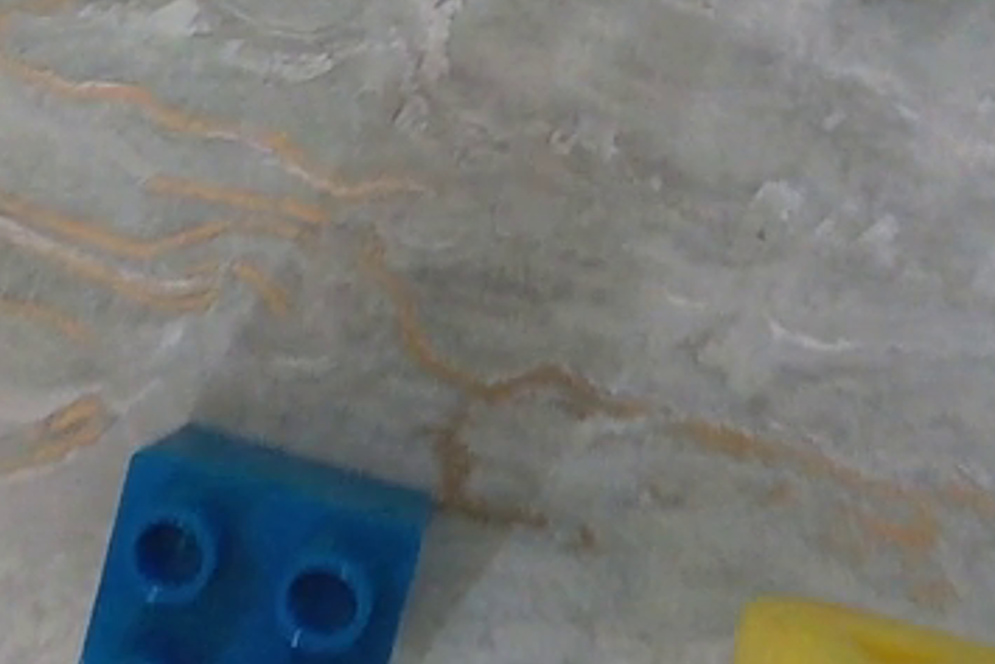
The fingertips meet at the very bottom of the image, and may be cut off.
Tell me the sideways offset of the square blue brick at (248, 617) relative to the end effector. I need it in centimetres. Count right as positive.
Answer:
-1.0
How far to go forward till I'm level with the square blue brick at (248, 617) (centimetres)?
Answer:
1.7
